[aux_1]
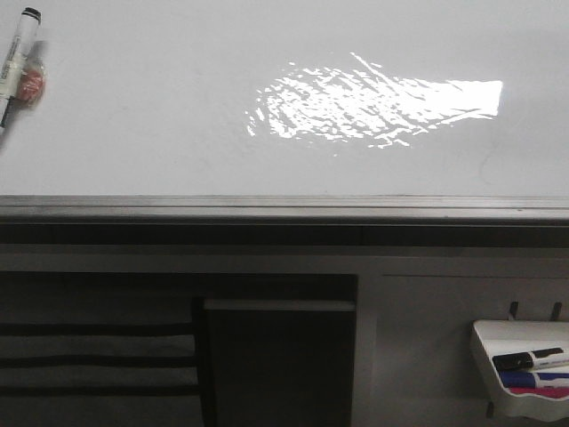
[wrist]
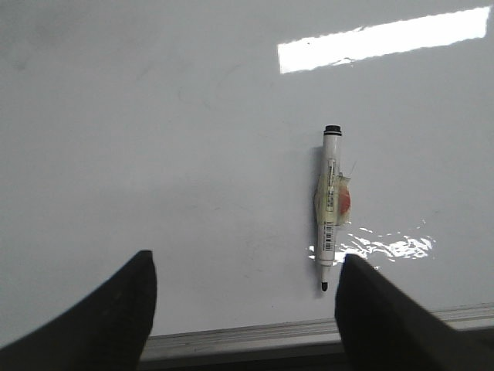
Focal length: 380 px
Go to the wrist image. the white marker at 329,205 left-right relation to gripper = Right.
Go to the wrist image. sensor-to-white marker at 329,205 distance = 31 cm.
